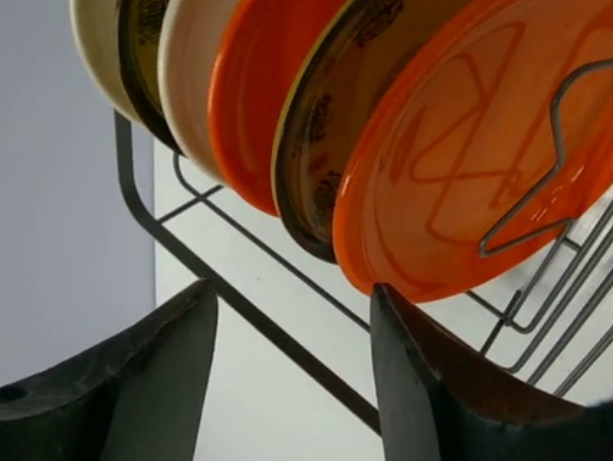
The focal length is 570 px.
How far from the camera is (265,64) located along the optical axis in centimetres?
19.6

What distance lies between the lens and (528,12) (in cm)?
15.7

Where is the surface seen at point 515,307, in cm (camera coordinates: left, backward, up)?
(-11.8, -31.7, -4.3)

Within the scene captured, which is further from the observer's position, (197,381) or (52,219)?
(52,219)

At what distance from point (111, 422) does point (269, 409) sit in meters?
0.528

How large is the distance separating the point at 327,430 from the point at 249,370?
10.4cm

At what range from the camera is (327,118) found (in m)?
0.194

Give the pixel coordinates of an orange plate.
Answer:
(489, 128)

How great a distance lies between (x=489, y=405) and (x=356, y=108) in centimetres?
14.3

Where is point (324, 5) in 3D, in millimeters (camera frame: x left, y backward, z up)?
(-6, -192, 77)

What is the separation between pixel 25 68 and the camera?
15.25 inches

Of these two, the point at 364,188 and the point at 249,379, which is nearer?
the point at 364,188

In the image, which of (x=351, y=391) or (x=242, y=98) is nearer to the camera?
(x=242, y=98)

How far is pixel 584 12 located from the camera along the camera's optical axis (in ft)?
0.557

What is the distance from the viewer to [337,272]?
0.418 meters

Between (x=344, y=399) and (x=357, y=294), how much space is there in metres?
0.145

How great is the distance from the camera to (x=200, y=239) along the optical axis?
0.530 m

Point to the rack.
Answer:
(228, 294)

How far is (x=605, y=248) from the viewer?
0.267 m
